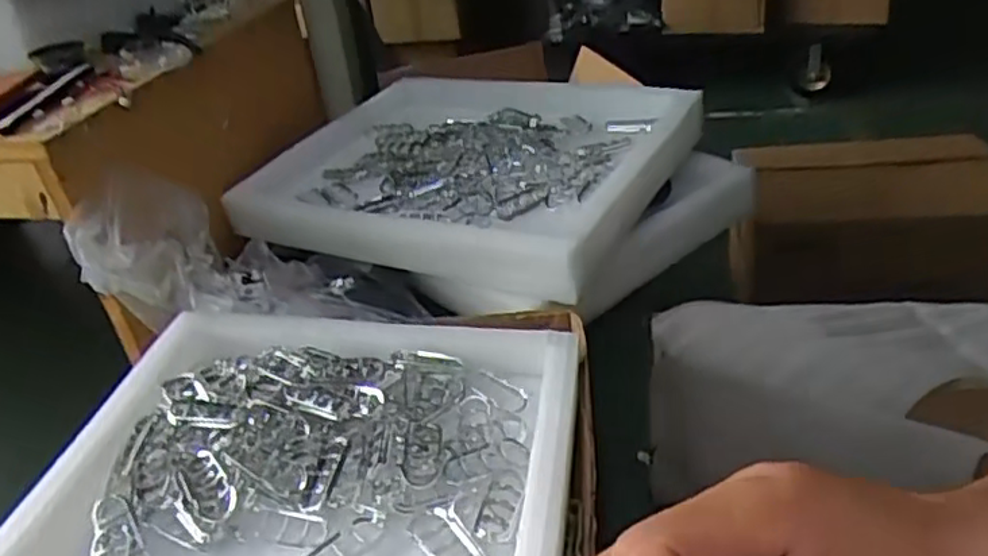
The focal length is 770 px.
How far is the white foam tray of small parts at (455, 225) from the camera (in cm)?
72.4
